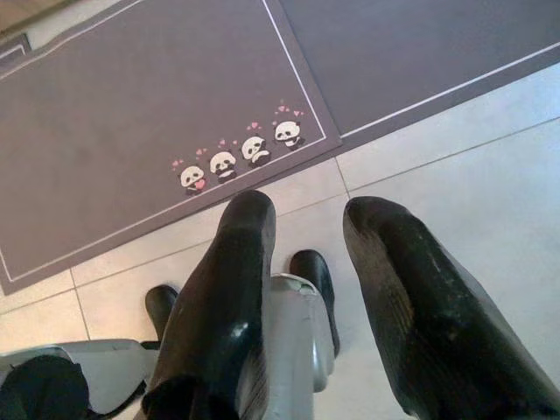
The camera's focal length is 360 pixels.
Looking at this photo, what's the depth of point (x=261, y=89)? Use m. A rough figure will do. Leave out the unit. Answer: 0.64
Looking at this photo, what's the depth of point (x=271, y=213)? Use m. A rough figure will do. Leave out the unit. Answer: 0.09
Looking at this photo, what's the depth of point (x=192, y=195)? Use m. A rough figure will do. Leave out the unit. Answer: 0.66
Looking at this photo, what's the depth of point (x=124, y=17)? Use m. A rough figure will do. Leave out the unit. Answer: 0.71
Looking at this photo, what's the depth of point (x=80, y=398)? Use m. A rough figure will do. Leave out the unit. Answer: 0.34
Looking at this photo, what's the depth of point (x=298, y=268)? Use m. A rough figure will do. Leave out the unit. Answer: 0.60
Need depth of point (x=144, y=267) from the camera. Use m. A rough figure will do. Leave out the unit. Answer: 0.68
